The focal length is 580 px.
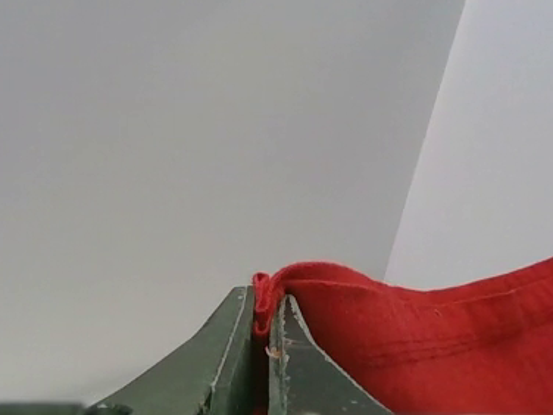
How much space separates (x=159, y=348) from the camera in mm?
981

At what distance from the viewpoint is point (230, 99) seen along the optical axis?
2.647ft

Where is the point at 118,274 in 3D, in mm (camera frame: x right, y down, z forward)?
(-233, 99, 850)

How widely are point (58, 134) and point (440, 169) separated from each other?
696mm

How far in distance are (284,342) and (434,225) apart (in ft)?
3.51

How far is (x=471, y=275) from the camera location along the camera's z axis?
1069mm

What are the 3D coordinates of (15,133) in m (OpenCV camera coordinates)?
(-0.296, -0.084, 0.661)

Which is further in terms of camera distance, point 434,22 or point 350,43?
point 434,22

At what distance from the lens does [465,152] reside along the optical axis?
1040 mm

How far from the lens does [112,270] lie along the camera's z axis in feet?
2.75

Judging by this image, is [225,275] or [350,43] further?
[225,275]

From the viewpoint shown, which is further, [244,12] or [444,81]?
[444,81]

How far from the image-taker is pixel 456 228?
1083mm

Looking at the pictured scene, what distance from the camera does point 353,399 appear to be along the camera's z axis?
79 mm

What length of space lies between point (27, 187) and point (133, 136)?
143 mm

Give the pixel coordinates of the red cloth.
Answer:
[521,337]

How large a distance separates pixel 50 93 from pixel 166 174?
0.20 meters

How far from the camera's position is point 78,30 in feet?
2.12
